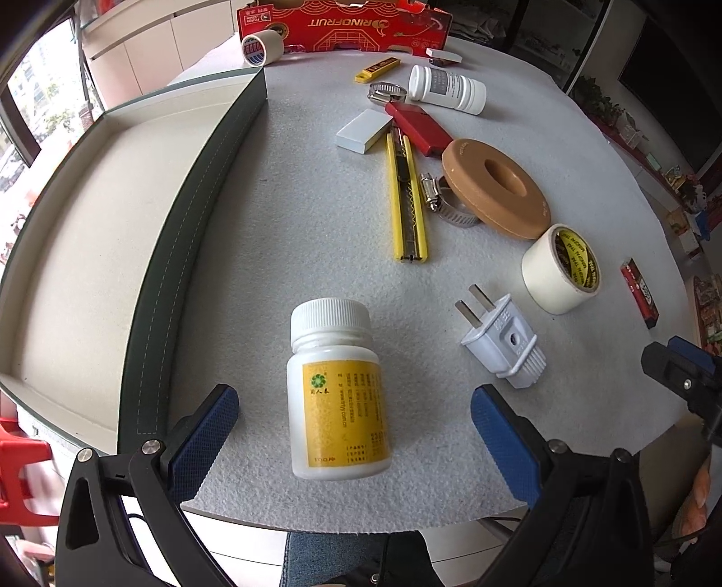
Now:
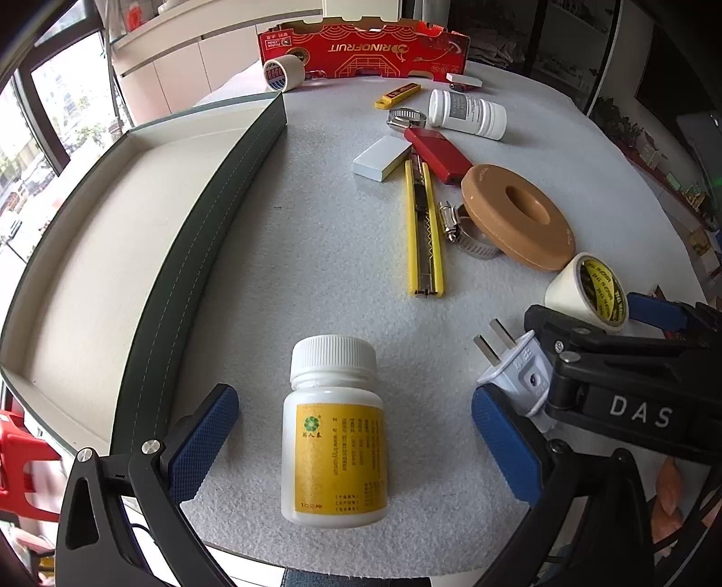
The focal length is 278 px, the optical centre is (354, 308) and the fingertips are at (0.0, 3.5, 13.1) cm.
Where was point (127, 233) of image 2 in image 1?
[112, 215]
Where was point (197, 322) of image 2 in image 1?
[190, 296]
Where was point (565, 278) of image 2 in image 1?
[541, 248]
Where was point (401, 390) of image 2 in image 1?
[392, 350]
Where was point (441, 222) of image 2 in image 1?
[423, 193]
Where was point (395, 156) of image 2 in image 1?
[377, 129]
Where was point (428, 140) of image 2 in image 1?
[409, 114]
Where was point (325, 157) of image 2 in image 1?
[307, 130]
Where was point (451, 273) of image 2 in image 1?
[433, 240]
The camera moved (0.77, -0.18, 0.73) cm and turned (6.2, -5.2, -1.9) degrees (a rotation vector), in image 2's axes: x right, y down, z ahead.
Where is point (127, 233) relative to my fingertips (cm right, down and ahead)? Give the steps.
Match in image 1: (112, 215)
Lens distortion: too large to triangulate
Estimated depth ≈ 15.0 cm
Right of the camera ≈ -17.0 cm
Down from the camera ≈ -5.6 cm
From the fingertips = (right, down, depth) - fingertips = (-17.0, -5.6, 15.0) - (0.0, 3.5, 13.1) = (-17.0, -9.1, 1.9) cm
Between the fingers? no
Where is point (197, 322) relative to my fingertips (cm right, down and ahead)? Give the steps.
Match in image 1: (190, 296)
Lens distortion: noticeable, but triangulation still works here
With the camera's turn undone = (190, 296) rotated by (-6.2, 5.2, 1.9) degrees = (222, 321)
Disparity in x = 222 - 197 = 25 px
Pixels from centre = 222 - 354 = -132 px
Depth = (focal length × move right - pixels from centre × move ahead) / disparity = (278 × 0.77 - (-132) × 0.73) / 25 = (214.06 - (-96.36)) / 25 = 310.42 / 25 = 12.4 cm
Right of the camera ≈ -7.9 cm
Down from the camera ≈ 0.7 cm
From the fingertips = (right, down, depth) - fingertips = (-7.9, 0.7, 12.4) - (0.0, 3.5, 13.1) = (-7.9, -2.8, -0.7) cm
Between the fingers? no
